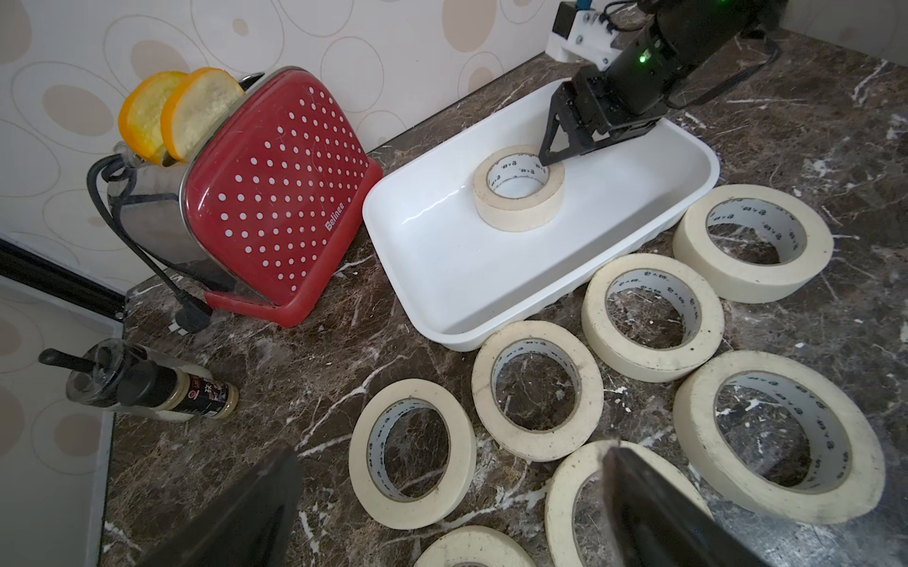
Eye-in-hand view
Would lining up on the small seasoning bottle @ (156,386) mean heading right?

No.

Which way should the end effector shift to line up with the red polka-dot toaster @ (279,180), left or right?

Left.

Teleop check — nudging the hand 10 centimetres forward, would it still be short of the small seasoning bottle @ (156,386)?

Yes.

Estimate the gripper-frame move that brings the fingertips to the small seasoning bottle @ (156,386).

Left by 28.2 centimetres / down by 13.2 centimetres / forward by 16.7 centimetres.

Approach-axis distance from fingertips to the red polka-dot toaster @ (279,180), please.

29.5 centimetres.

